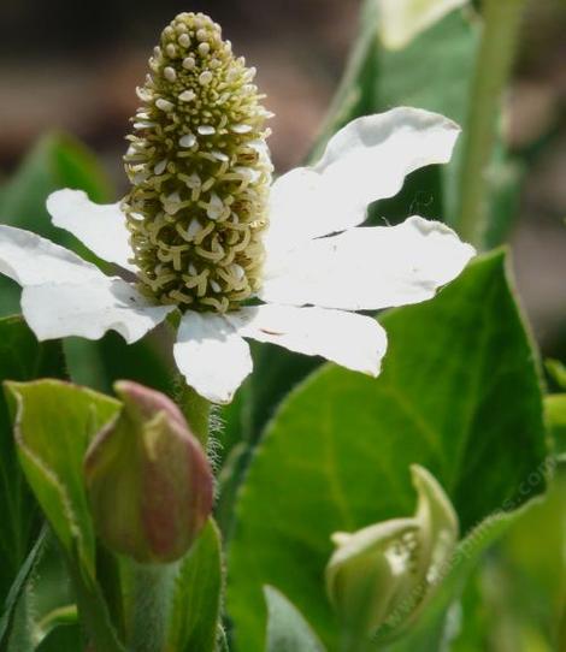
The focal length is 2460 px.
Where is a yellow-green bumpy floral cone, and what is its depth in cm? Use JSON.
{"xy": [198, 172], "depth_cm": 23.0}
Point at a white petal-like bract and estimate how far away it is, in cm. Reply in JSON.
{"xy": [370, 267], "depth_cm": 22.8}
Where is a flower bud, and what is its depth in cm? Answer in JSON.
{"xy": [147, 479], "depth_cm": 20.5}
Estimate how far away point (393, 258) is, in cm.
22.8
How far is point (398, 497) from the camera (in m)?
0.270
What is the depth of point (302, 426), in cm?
26.8
